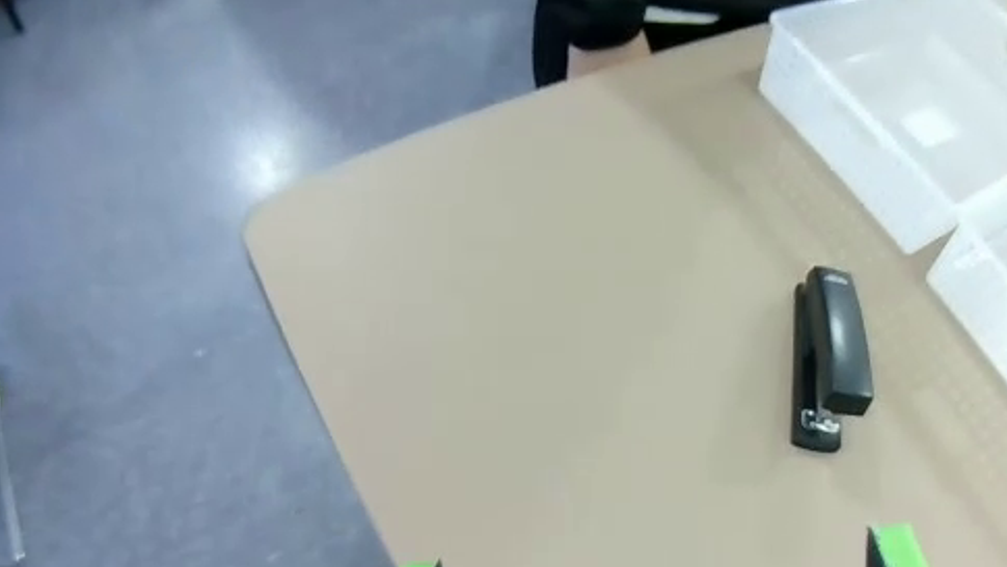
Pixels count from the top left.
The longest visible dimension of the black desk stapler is 119 mm.
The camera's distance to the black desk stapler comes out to 431 mm.
